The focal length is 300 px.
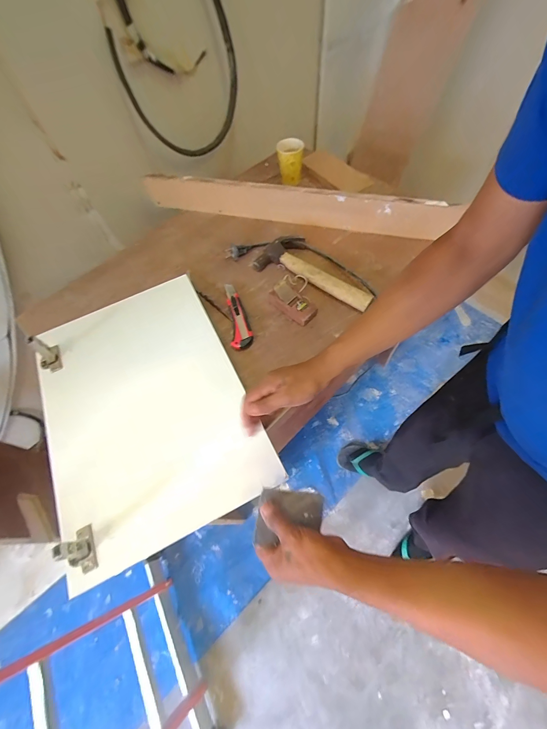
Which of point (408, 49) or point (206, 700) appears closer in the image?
point (408, 49)

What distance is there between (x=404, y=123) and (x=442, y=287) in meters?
0.906

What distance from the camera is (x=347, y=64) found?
3.518 feet

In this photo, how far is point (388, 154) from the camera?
1.014 meters

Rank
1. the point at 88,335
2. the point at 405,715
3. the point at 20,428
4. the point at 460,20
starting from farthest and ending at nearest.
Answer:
the point at 20,428
the point at 405,715
the point at 460,20
the point at 88,335

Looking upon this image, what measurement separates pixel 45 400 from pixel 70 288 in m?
0.264

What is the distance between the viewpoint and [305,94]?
40.31 inches

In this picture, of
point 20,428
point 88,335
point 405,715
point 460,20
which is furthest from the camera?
point 20,428

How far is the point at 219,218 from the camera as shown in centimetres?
81.2

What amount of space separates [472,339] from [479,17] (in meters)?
1.045

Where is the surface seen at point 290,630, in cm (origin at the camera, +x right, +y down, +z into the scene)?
(6.0, 91.2, 102.7)

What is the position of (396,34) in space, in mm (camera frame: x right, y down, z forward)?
(327, -878, 795)

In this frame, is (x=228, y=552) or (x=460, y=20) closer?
(x=460, y=20)

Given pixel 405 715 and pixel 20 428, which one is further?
pixel 20 428

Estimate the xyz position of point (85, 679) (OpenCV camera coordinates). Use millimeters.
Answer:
(-614, 1032, 979)

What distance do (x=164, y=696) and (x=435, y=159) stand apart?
1.925 m

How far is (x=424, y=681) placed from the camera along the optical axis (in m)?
0.939

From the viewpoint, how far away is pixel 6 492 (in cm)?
89.6

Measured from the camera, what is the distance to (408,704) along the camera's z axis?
0.903m

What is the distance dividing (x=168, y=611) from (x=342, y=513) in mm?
693

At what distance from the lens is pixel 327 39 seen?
0.954 metres

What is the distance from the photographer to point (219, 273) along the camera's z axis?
2.330 feet

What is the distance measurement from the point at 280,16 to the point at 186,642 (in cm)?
185.6
